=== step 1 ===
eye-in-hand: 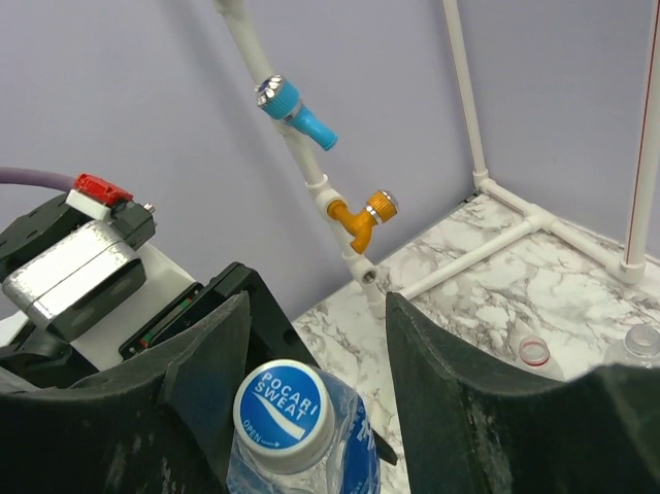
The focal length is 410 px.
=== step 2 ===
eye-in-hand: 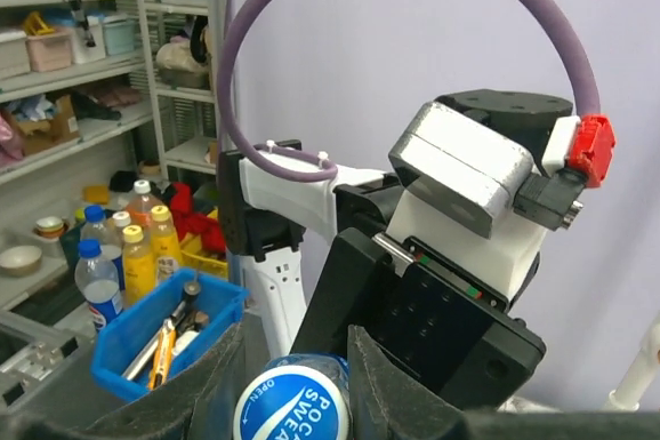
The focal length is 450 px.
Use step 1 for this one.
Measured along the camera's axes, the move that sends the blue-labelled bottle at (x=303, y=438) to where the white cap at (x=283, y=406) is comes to 0.006 m left, 0.007 m up and 0.005 m forward.
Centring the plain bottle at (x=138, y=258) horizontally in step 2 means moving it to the right.
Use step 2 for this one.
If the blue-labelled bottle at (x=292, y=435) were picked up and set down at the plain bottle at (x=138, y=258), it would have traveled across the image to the left.
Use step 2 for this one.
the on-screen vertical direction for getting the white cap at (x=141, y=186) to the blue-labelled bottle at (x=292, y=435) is down
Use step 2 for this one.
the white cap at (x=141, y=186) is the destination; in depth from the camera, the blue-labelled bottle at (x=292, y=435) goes farther
